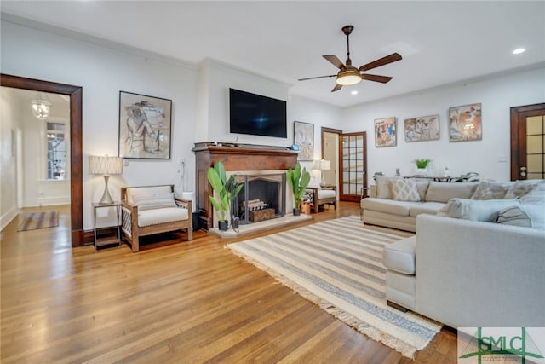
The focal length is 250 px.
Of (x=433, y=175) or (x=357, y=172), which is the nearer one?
(x=433, y=175)

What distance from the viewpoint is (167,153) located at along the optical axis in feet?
14.0

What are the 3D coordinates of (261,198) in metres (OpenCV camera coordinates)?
(-0.22, 0.34, 5.13)

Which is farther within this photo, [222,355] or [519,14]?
[519,14]

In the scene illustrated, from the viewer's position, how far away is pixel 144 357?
1438 millimetres

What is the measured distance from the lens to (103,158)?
3.41m

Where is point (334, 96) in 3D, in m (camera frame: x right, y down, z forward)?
(1.65, -2.28, 6.59)

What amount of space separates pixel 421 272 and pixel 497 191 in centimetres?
273

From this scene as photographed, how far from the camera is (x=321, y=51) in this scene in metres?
3.96

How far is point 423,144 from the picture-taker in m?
6.12

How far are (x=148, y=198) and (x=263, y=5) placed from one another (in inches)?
121

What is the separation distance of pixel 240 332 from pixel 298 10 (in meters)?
3.35

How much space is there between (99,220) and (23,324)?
7.14ft

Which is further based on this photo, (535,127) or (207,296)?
(535,127)

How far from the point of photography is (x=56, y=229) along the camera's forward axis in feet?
14.0

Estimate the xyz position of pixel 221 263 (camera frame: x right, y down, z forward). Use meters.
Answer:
(-0.59, 0.95, 2.85)

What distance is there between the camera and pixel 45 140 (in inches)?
267

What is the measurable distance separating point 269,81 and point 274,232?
3.18 meters

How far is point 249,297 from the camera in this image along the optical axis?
6.95 feet

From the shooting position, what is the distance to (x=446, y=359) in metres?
1.41

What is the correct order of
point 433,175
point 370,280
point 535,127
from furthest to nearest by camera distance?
1. point 433,175
2. point 535,127
3. point 370,280

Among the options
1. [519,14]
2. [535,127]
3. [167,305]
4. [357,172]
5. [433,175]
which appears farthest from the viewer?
[357,172]

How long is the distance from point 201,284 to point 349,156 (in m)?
6.38
